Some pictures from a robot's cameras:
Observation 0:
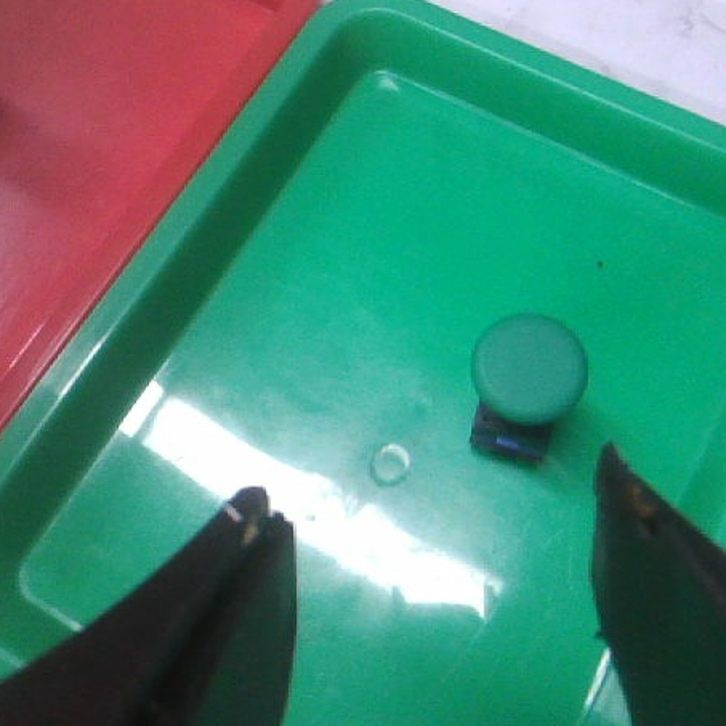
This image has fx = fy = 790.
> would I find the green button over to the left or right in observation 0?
Right
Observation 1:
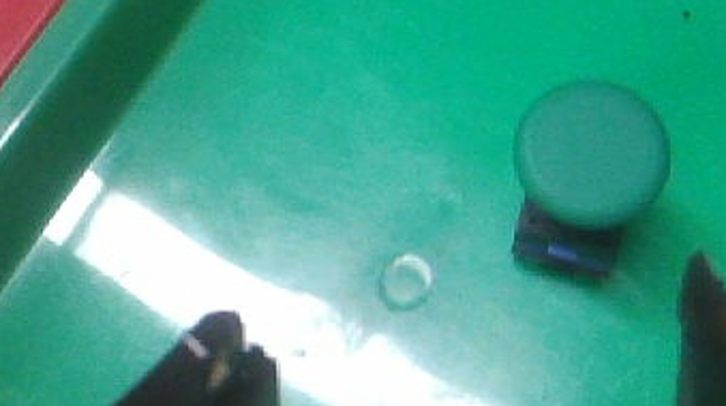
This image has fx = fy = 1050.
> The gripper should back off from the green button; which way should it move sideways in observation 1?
Left
